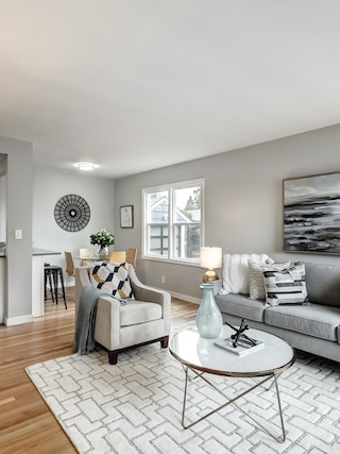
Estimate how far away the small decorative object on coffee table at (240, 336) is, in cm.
217.6
